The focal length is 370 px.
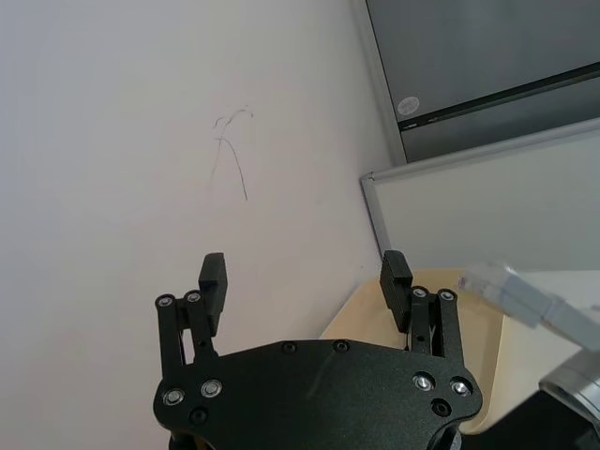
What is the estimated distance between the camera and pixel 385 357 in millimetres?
109

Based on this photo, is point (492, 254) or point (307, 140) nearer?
point (307, 140)

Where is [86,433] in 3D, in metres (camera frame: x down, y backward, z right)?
(0.212, -0.379, -0.221)

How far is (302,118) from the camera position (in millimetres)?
764

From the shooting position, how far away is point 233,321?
21.97 inches

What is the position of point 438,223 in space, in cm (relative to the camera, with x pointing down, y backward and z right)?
(-1.4, -87.5, 32.6)

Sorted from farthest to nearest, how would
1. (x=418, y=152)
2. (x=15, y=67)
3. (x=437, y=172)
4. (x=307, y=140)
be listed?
(x=418, y=152), (x=437, y=172), (x=307, y=140), (x=15, y=67)

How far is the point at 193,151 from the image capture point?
0.529 m

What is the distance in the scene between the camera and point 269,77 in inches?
27.17

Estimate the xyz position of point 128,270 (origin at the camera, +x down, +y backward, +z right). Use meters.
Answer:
(0.048, -0.433, -0.202)

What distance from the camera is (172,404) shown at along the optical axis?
0.323 ft

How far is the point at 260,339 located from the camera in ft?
1.961

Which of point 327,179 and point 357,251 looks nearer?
point 327,179

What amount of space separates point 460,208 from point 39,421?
819 millimetres

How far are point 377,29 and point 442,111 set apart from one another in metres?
0.298

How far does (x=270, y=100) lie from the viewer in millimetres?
686

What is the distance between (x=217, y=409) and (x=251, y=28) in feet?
2.291

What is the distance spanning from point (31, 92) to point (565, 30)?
1.066 meters

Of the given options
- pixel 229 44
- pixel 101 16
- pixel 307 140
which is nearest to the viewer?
pixel 101 16

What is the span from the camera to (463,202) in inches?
32.81

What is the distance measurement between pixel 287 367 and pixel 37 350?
359 millimetres

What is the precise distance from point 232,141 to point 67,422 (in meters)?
0.425

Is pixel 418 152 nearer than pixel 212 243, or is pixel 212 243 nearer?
pixel 212 243
